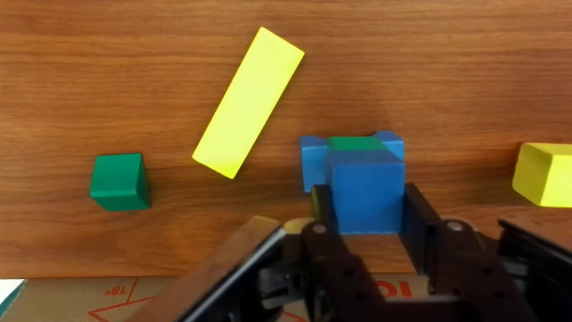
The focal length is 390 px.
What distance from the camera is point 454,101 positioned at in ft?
0.81

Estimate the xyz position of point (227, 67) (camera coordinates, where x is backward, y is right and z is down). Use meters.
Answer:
(-0.243, -0.036, -0.057)

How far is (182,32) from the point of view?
23.8 centimetres

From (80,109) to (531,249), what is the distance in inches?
9.93

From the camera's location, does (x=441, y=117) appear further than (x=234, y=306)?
Yes

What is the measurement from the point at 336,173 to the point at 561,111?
0.18 m

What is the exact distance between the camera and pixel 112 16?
23.7 cm

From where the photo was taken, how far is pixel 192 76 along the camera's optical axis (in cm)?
24.6

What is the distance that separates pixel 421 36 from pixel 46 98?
0.768 feet

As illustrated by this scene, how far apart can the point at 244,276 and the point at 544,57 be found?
237 mm

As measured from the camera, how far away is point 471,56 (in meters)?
0.24

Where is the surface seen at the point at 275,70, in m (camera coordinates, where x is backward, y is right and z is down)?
(-0.228, -0.006, -0.052)

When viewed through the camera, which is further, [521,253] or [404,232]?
[404,232]

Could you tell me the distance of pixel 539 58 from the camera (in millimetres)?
238

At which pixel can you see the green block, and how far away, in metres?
[355, 142], 0.208 metres

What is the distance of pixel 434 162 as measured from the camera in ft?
0.84

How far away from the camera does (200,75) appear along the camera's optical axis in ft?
0.80

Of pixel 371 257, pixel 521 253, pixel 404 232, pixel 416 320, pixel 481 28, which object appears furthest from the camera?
pixel 371 257
